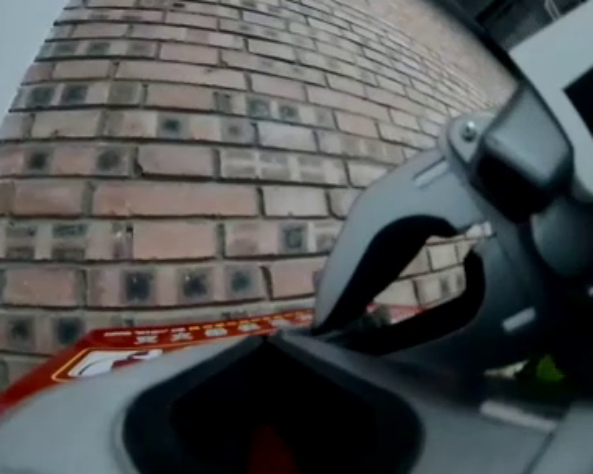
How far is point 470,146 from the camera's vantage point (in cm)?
8.0

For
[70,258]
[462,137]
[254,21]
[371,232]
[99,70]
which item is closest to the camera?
[462,137]

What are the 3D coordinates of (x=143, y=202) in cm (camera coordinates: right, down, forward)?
(-20.6, -4.5, 28.9)

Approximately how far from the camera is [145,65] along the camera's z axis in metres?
0.318

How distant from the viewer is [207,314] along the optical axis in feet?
0.994

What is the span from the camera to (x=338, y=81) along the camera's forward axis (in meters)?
0.520

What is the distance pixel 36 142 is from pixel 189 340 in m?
0.363

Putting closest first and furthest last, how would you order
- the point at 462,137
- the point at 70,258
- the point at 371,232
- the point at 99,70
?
the point at 462,137 < the point at 371,232 < the point at 70,258 < the point at 99,70

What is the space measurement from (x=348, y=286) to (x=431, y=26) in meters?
1.732

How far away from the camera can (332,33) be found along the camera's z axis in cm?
57.4

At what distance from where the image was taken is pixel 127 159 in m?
0.286

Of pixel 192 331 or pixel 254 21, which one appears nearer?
pixel 192 331

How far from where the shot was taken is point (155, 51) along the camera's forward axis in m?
0.331

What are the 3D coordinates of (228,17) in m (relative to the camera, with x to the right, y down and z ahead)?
(-0.140, -0.511, 0.424)

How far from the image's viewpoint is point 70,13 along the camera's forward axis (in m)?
0.255

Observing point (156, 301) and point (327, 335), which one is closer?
point (327, 335)

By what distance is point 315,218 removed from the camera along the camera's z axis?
1.335 feet

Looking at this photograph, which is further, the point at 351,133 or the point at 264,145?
the point at 351,133

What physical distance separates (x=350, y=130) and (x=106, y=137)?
45.7 cm

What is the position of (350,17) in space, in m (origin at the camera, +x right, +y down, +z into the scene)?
(0.213, -0.739, 0.654)

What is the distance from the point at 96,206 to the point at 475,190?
37.4 cm

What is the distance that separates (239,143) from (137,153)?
16.2cm

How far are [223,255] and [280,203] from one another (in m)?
0.122
